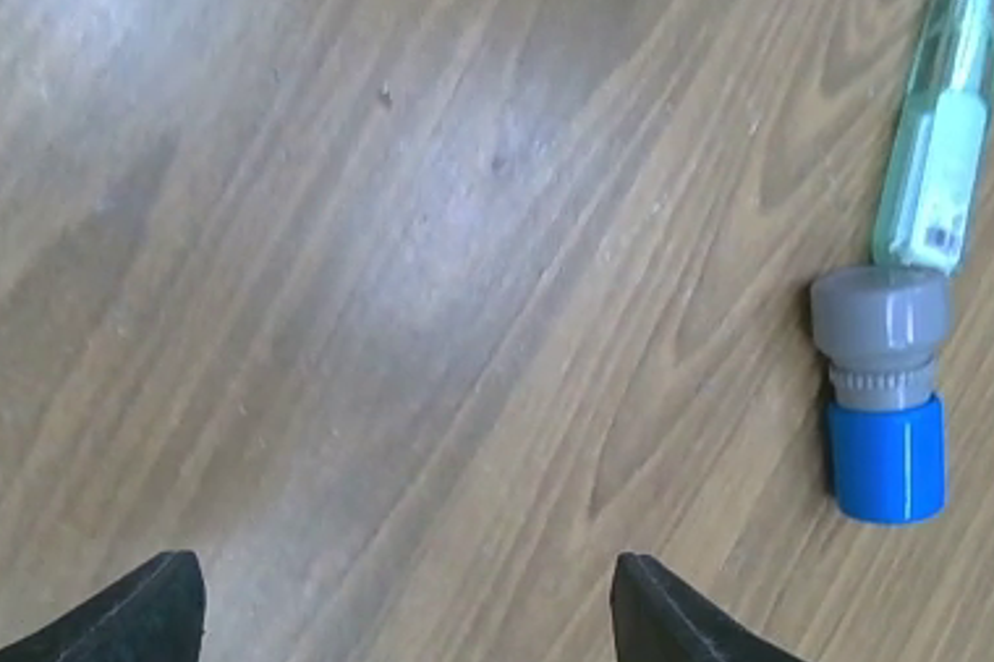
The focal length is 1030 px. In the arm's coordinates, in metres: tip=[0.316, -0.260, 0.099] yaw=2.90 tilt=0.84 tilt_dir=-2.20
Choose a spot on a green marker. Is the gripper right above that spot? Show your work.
Green marker: at (932, 174)
Going straight down, the gripper lands at: (277, 495)
Offset right in the image: about 0.172 m
Offset up in the image: about 0.075 m
Image right, in the arm's axes = (cos(yaw), sin(yaw)) = (cos(2.90), sin(2.90)) = (-0.971, 0.239)
Image up, in the arm's axes = (-sin(yaw), cos(yaw)) = (-0.239, -0.971)
Move = offset right * image right + offset up * image up = 0.172 * (-0.971, 0.239) + 0.075 * (-0.239, -0.971) = (-0.185, -0.032) m
Target = tip + move = (0.316, -0.260) + (-0.185, -0.032) = (0.131, -0.292) m
Distance to move = sqrt((-0.185)^2 + (-0.032)^2) = 0.188 m
Lined up (within 0.02 m)? 0.188 >= 0.02, so no
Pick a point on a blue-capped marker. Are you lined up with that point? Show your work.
Blue-capped marker: at (880, 317)
Going straight down, the gripper lands at: (277, 495)
Offset right in the image: about 0.143 m
Offset up in the image: about 0.037 m
Image right, in the arm's axes = (cos(yaw), sin(yaw)) = (cos(2.90), sin(2.90)) = (-0.971, 0.239)
Image up, in the arm's axes = (-sin(yaw), cos(yaw)) = (-0.239, -0.971)
Move = offset right * image right + offset up * image up = 0.143 * (-0.971, 0.239) + 0.037 * (-0.239, -0.971) = (-0.148, -0.002) m
Target = tip + move = (0.316, -0.260) + (-0.148, -0.002) = (0.168, -0.262) m
Distance to move = sqrt((-0.148)^2 + (-0.002)^2) = 0.148 m
Lined up (within 0.02 m)? 0.148 >= 0.02, so no
